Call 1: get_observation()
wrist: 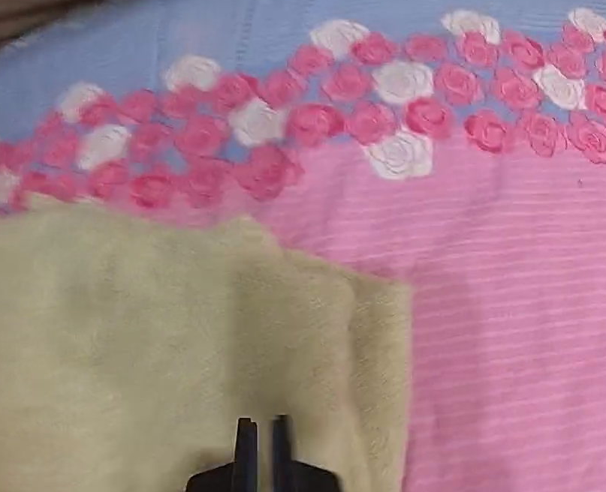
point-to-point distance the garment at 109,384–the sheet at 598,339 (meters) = 0.222
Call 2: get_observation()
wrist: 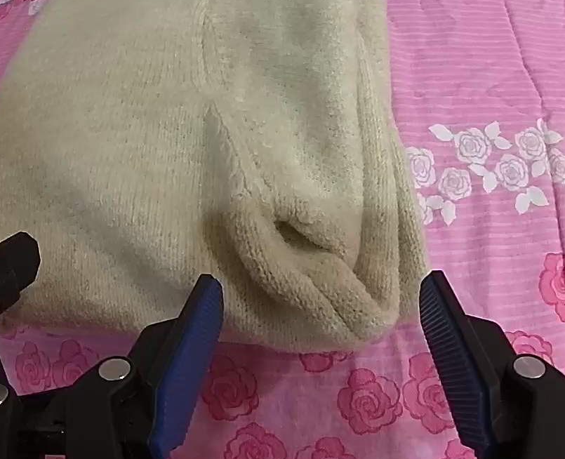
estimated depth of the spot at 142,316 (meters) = 0.169
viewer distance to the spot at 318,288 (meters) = 0.151
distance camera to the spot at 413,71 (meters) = 0.265
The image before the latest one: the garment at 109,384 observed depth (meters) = 0.161
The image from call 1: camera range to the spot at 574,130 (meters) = 0.251
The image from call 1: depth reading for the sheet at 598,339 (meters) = 0.193
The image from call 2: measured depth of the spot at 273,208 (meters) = 0.162
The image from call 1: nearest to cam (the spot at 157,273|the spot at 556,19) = spot at 157,273
